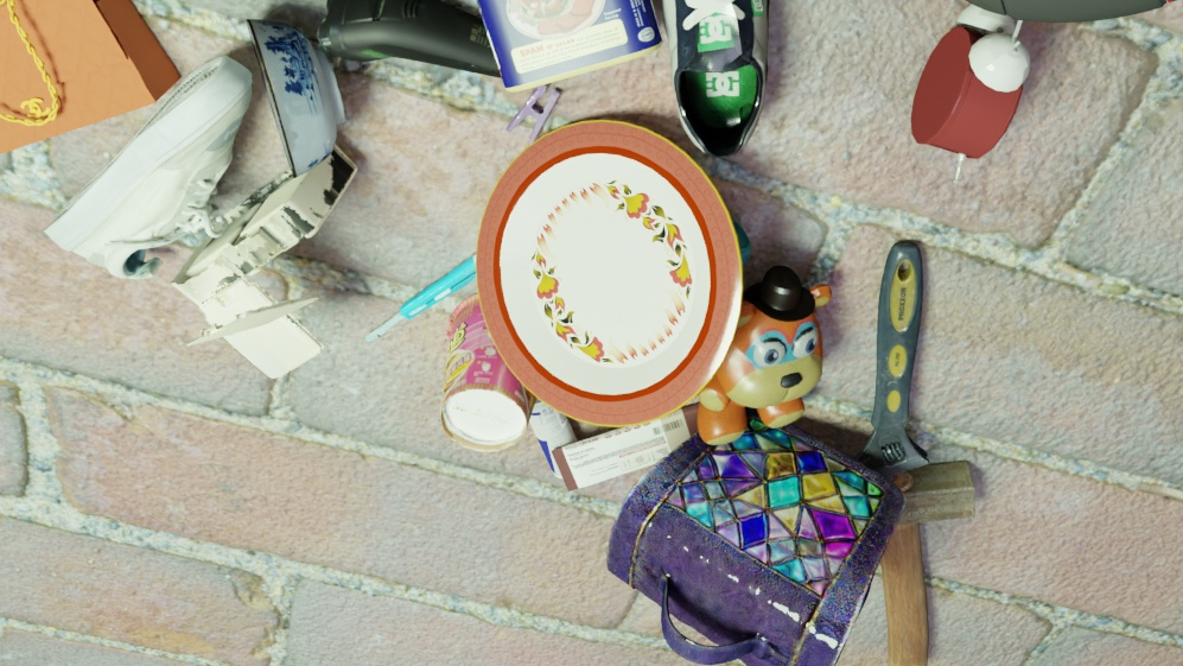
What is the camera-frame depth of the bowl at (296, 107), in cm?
76.2
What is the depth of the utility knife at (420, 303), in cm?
91.8
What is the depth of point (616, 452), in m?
0.99
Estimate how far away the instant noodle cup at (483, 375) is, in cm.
90.2
